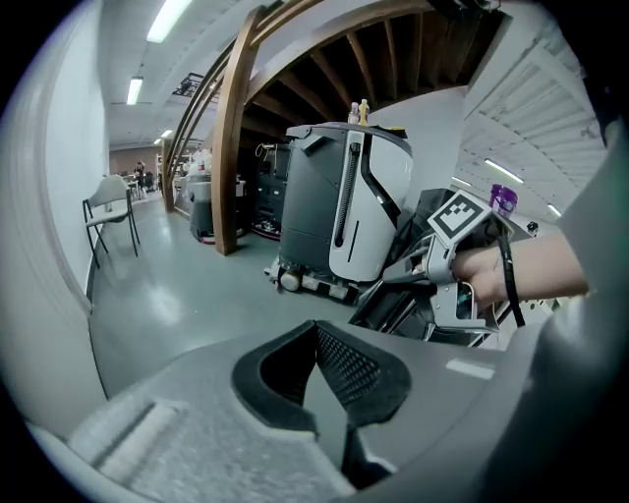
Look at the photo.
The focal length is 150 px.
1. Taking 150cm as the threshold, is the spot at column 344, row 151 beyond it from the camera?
no
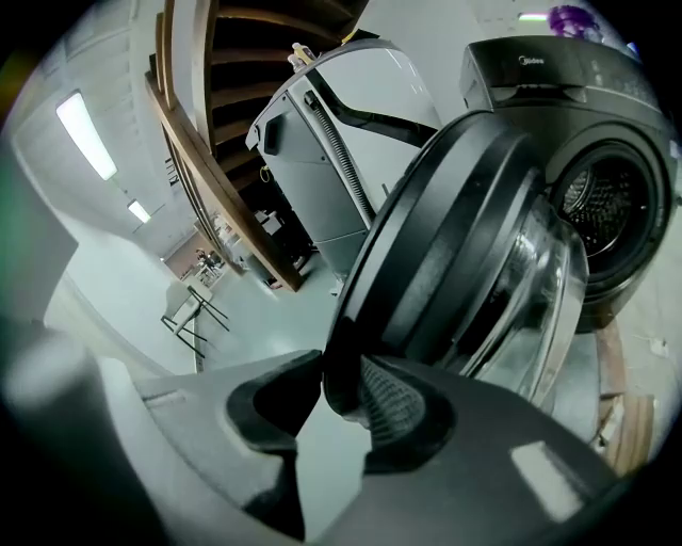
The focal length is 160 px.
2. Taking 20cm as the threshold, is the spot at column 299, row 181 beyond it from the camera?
yes
